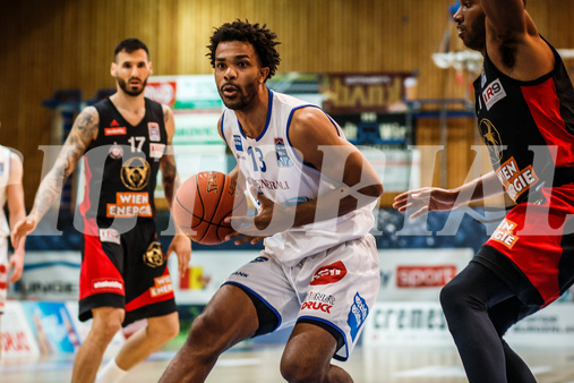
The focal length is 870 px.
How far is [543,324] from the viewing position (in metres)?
16.1

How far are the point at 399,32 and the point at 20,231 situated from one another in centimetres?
1921

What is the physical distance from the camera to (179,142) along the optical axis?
21550mm

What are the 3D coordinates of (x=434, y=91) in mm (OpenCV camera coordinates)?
(3768, -2566, 22436)

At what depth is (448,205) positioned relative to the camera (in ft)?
14.3

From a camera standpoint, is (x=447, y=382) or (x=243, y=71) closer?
(x=243, y=71)

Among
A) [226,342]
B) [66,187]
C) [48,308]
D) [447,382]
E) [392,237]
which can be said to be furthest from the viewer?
[66,187]

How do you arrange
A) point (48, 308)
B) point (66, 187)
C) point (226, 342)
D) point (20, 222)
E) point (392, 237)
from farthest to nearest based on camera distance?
point (66, 187), point (392, 237), point (48, 308), point (20, 222), point (226, 342)

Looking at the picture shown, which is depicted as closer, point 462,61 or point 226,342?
point 226,342

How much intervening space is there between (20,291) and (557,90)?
639 inches

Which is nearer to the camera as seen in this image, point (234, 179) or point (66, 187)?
point (234, 179)

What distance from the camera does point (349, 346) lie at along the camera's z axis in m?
3.89

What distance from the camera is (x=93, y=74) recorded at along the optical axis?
23010 mm

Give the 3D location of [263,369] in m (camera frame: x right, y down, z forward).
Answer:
(-0.30, 2.25, 11.01)

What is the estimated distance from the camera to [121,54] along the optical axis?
5.71 metres

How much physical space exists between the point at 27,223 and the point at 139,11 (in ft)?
63.7

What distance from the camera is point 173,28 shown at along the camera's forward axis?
75.6ft

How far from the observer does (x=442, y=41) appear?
22.4 meters

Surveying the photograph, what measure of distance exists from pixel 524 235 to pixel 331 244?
2.92ft

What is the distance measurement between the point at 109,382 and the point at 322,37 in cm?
1812

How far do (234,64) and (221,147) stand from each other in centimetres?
1730

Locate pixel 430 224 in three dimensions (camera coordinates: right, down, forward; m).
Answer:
(3.14, 0.73, 19.11)

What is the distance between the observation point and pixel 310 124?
12.9ft
